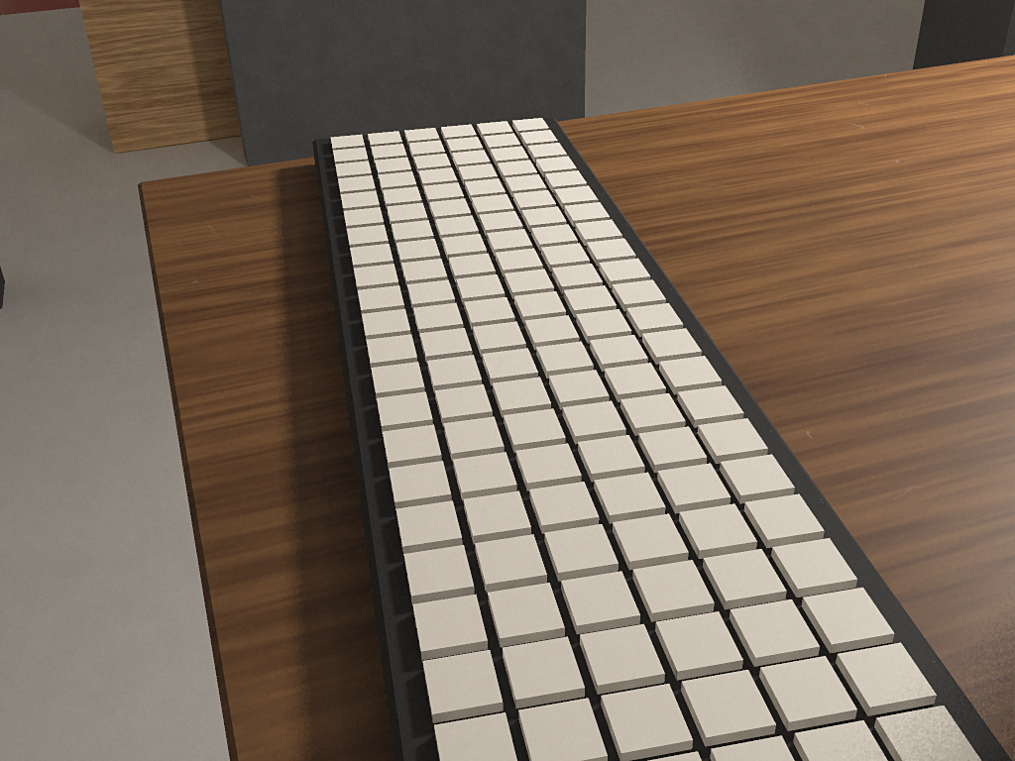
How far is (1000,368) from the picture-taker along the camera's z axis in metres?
0.38

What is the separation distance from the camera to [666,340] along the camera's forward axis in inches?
14.67

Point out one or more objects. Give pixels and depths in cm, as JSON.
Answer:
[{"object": "keyboard", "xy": [589, 489], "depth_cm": 31.0}]

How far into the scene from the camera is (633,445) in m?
0.32

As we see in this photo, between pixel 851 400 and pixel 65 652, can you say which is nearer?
pixel 851 400

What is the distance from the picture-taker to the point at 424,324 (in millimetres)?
386

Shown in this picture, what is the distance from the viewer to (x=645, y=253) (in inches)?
17.20

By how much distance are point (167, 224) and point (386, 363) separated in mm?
196

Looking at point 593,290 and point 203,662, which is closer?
point 593,290

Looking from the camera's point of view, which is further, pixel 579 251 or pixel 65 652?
pixel 65 652

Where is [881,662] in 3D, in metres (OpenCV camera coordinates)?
(0.086, 0.065, 0.249)

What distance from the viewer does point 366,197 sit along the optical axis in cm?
48.4

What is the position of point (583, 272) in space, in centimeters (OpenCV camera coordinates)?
(2.9, -4.2, 41.7)

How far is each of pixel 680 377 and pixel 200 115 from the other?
2.67m

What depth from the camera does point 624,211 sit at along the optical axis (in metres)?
0.51

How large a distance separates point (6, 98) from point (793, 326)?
3.29m

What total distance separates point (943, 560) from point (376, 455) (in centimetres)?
16.6

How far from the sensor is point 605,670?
0.816ft
